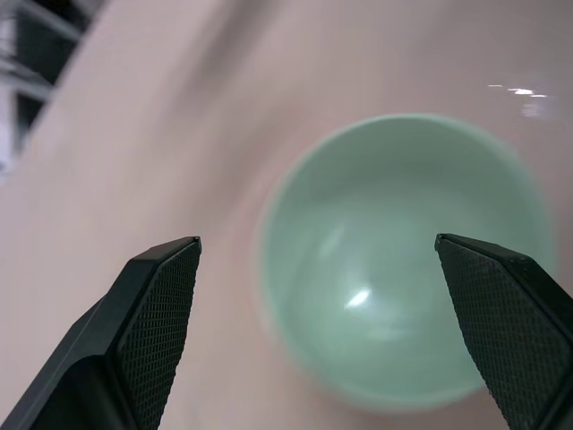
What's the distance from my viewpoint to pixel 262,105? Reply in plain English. Along the camera's viewing axis, pixel 262,105 is 307 mm out.
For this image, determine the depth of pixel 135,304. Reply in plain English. The distance from the camera to pixel 135,304 is 65 mm.
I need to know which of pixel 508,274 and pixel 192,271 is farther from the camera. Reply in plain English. Checking pixel 508,274 against pixel 192,271, the farther from the camera turns out to be pixel 192,271.
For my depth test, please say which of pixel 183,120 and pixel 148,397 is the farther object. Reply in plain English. Of pixel 183,120 and pixel 148,397, the more remote from the camera is pixel 183,120.
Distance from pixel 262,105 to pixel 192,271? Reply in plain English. The direct distance between pixel 192,271 and pixel 262,105 works out to 239 mm.
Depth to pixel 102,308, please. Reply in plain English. From the lens, pixel 102,308 is about 64 mm away.
